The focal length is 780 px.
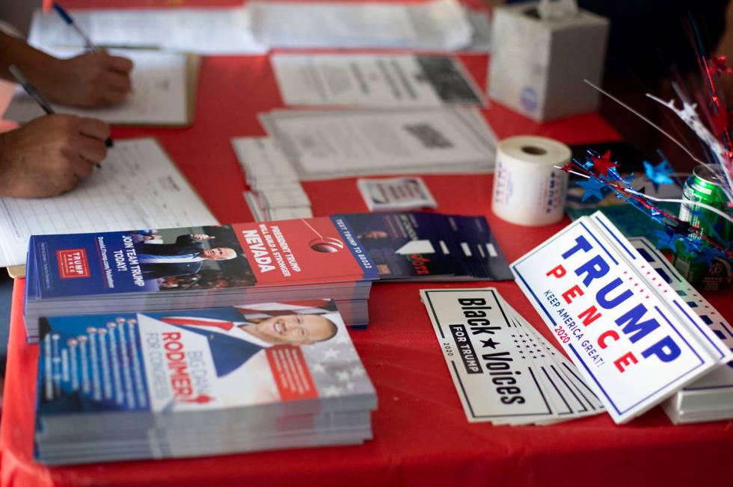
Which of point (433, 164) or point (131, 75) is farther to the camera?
point (131, 75)

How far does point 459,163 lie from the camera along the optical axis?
123cm

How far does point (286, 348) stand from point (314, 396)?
0.08m

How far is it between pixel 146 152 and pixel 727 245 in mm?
826

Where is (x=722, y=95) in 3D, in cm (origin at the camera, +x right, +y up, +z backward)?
(42, 17, -91)

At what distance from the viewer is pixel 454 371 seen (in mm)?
750

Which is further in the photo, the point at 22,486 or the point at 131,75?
the point at 131,75

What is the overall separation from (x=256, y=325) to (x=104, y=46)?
103 cm

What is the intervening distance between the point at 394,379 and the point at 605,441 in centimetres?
20

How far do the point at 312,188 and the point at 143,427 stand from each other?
585 millimetres

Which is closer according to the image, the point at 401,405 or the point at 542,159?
the point at 401,405

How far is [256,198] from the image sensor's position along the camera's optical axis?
1092 millimetres

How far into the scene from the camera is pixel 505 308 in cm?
85

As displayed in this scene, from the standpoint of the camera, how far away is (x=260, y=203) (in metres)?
1.08

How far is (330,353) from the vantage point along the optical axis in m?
0.69

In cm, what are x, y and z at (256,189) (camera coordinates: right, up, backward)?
(-16, 8, -111)

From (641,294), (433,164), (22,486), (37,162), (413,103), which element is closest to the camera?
(22,486)

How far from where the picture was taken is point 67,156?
3.39 feet

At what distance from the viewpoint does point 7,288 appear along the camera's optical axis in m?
1.05

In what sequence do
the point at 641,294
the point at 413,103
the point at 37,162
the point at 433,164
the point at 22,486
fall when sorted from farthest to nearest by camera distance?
the point at 413,103 → the point at 433,164 → the point at 37,162 → the point at 641,294 → the point at 22,486

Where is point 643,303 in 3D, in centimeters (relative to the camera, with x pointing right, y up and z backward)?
(27, -6, -75)

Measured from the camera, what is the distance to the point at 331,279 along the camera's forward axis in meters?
0.78

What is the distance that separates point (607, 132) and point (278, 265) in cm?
78
